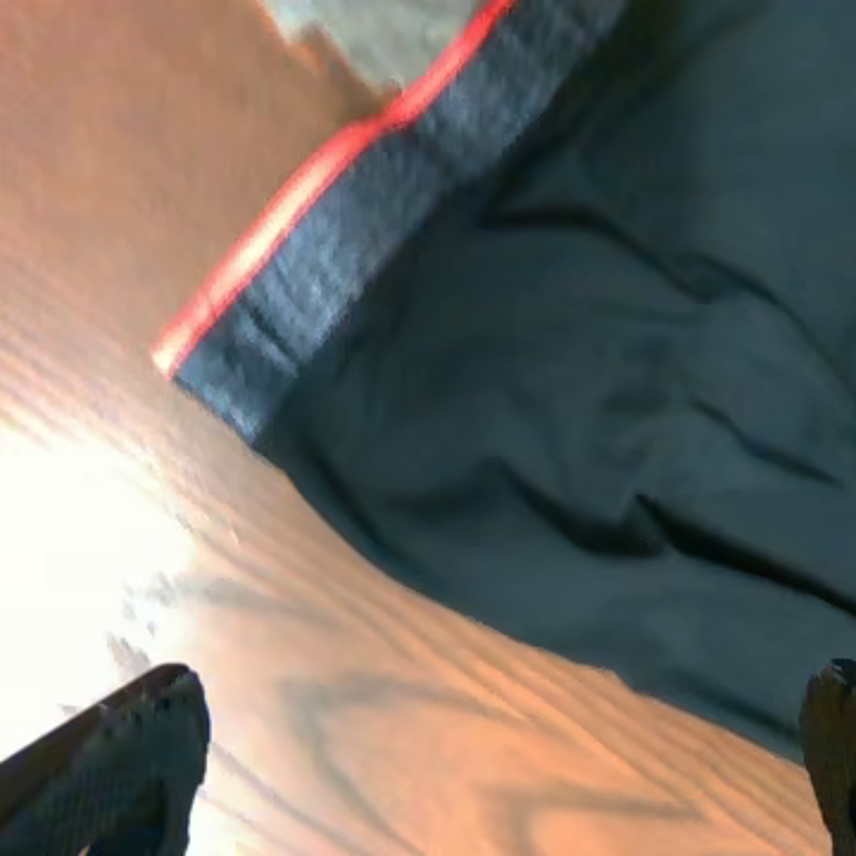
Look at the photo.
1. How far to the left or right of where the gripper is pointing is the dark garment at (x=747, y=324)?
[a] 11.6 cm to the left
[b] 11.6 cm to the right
[b]
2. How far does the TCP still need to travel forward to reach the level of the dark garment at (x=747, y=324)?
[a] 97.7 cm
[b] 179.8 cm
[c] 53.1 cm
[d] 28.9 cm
[d]
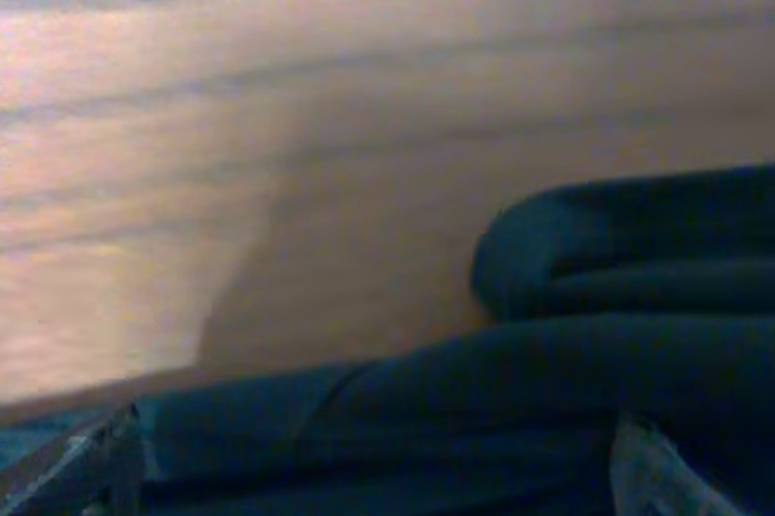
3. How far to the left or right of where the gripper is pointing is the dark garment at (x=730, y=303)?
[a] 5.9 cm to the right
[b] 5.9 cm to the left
[a]
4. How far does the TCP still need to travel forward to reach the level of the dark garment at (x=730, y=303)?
1.4 cm
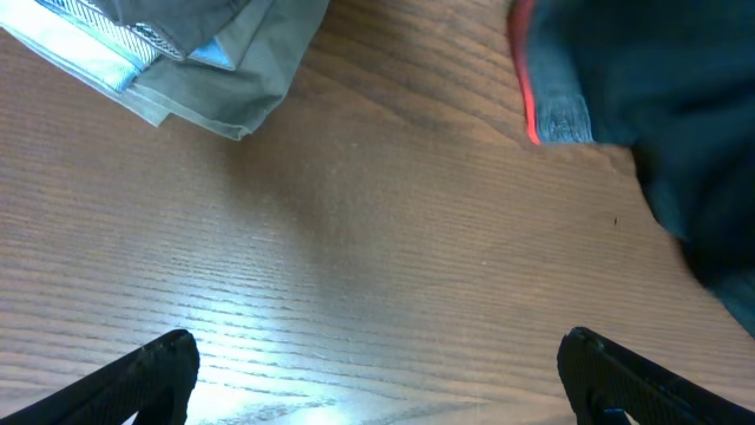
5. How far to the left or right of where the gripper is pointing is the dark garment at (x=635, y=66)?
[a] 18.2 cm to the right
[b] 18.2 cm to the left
[a]
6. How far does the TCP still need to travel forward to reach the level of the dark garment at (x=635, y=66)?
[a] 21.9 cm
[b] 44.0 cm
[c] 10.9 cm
[a]
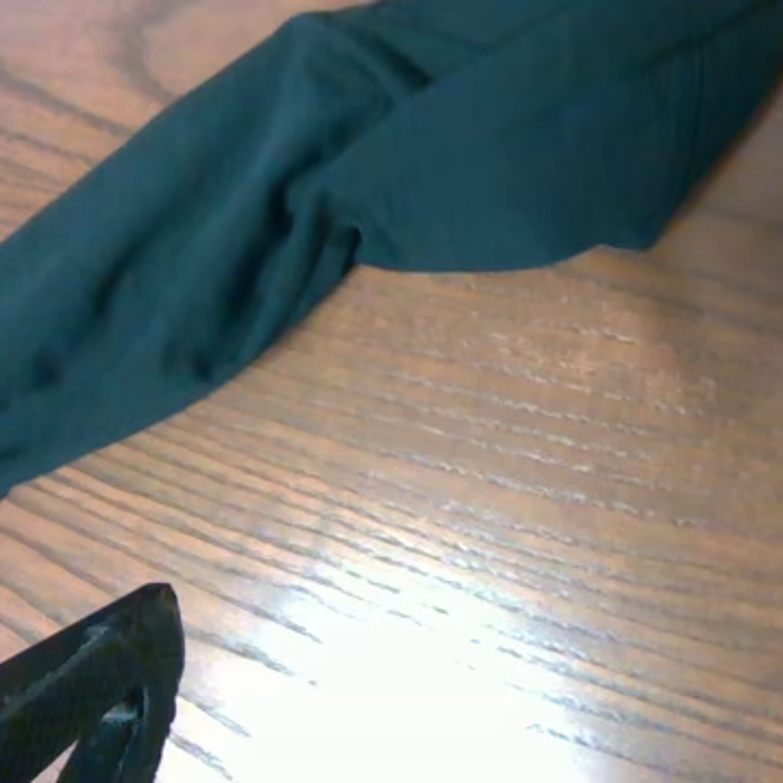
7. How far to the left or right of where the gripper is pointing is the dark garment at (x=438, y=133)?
1.7 cm to the left
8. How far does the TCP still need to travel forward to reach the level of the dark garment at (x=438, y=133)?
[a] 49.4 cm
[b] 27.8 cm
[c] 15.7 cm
[c]
